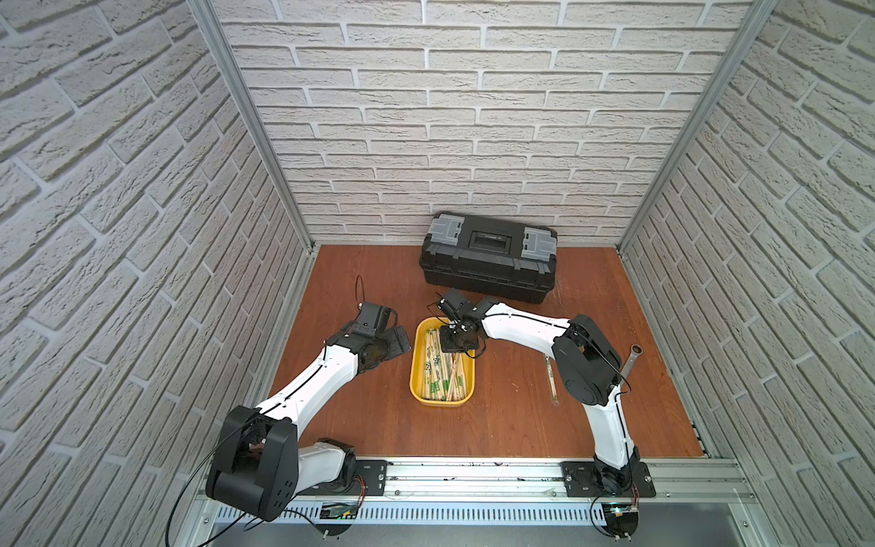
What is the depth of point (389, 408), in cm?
86.3
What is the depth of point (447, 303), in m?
0.775
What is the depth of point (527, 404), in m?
0.871
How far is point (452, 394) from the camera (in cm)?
85.0
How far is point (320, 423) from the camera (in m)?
0.837
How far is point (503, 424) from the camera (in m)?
0.837
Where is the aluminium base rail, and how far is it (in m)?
(351, 503), 0.742 m
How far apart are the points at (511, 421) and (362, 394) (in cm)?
39.8
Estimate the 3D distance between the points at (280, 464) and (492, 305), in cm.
45.3
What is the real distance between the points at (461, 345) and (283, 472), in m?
0.486
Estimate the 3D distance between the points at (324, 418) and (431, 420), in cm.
27.4
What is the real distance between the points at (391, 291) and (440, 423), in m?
0.448
